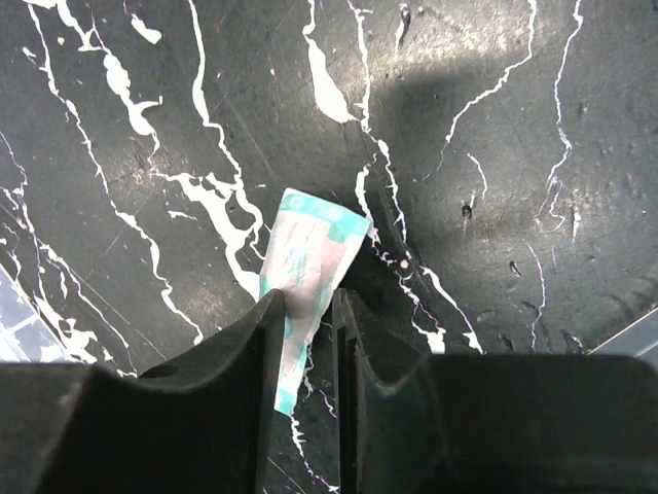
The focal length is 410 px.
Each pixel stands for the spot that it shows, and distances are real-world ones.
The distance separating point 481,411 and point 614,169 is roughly 12.2 centimeters.
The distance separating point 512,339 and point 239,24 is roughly 14.1 centimeters.
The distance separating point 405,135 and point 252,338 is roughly 7.9 centimeters.
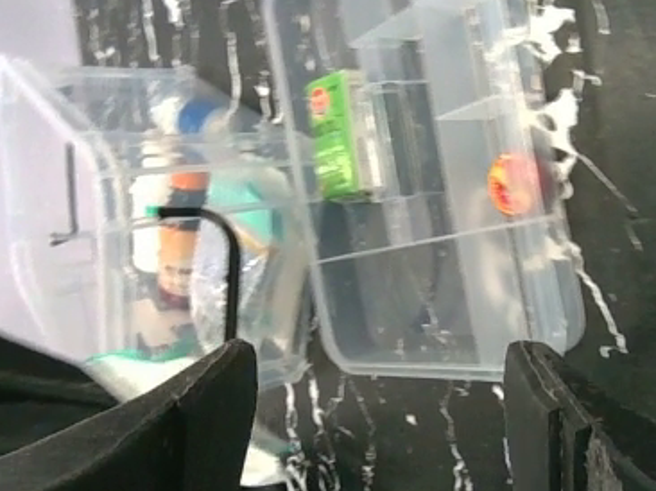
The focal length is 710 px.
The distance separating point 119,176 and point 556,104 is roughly 19.1 centimeters.
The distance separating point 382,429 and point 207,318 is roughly 11.7 centimeters.
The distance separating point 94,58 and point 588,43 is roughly 58.1 centimeters.
